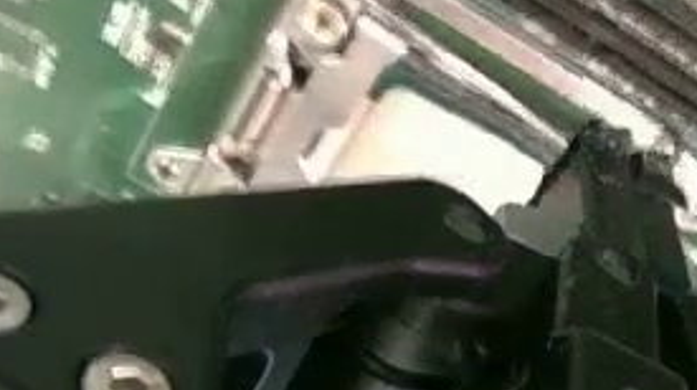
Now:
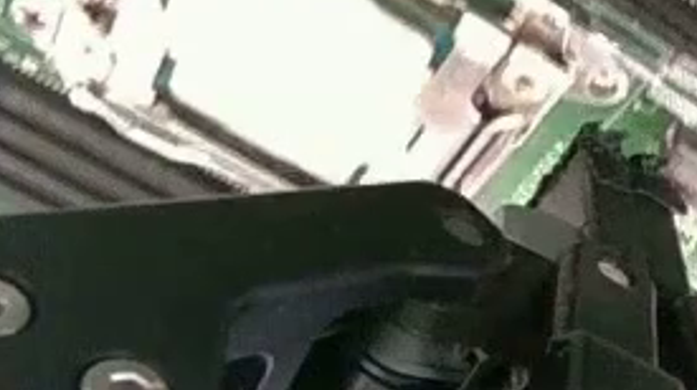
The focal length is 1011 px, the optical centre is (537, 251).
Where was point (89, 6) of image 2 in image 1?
[229, 158]
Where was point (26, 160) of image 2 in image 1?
hidden
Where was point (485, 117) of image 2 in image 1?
hidden
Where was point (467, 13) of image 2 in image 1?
hidden
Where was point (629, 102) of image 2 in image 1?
out of view
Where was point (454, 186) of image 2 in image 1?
hidden
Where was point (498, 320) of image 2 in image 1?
on the gripper
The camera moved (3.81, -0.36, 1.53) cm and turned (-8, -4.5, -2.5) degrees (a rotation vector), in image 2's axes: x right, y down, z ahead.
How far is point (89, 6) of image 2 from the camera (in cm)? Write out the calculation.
Match in image 1: (229, 158)
Lens distortion: small
With the camera's turn undone = (229, 158) rotated by (8, 4.5, 2.5) degrees = (315, 4)
Shift in x = 315 − 89 = 226 px
Pixels from centre = 315 − 537 = -222 px
Depth = (focal length × move right − pixels from centre × move ahead) / shift = (1011 × 3.81 − (-222) × 1.53) / 226 = (3851.91 − (-339.66)) / 226 = 4191.57 / 226 = 18.5 cm
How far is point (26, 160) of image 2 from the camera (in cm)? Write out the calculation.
Match in image 1: hidden, so can't triangulate
Depth ≈ 21.7 cm
